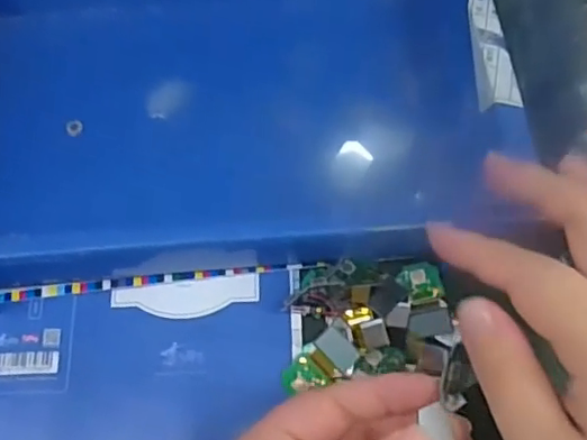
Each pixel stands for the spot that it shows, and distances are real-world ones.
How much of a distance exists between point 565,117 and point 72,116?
26.7cm

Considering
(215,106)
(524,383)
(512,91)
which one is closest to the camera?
(524,383)

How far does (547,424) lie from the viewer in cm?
20.8

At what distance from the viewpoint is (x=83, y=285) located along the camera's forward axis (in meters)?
0.35

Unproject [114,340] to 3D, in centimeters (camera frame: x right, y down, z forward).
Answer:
(-9.1, 6.2, 33.3)

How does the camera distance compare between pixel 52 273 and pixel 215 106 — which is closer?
pixel 52 273

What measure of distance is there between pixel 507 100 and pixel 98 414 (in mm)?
250

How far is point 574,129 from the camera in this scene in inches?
13.47

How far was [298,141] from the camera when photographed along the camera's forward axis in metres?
0.37

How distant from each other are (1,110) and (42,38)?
0.193ft

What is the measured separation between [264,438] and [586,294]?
127mm

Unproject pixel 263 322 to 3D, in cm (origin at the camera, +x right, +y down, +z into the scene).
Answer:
(-1.5, 5.3, 33.7)

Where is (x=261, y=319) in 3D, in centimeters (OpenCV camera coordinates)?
(-1.7, 5.1, 33.8)

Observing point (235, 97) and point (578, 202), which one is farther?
point (235, 97)

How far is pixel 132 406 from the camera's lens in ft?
1.05

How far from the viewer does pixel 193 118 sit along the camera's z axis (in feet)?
1.26

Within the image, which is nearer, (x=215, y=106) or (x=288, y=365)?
(x=288, y=365)

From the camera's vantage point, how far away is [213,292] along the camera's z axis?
0.34 meters

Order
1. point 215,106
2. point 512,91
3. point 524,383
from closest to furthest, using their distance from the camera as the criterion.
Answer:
1. point 524,383
2. point 512,91
3. point 215,106

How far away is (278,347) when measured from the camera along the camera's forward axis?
33.1 cm

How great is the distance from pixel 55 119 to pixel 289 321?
17.4 cm

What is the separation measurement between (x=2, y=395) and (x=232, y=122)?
0.19 meters

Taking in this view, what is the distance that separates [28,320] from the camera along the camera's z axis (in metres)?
0.34
